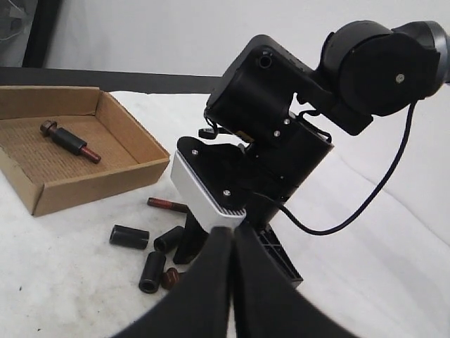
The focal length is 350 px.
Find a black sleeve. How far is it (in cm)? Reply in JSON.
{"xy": [67, 141], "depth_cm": 39.8}
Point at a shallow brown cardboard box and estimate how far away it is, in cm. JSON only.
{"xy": [106, 172], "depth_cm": 34.7}
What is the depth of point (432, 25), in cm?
27.3
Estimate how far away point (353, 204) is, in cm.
66.0
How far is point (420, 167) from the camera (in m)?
0.73
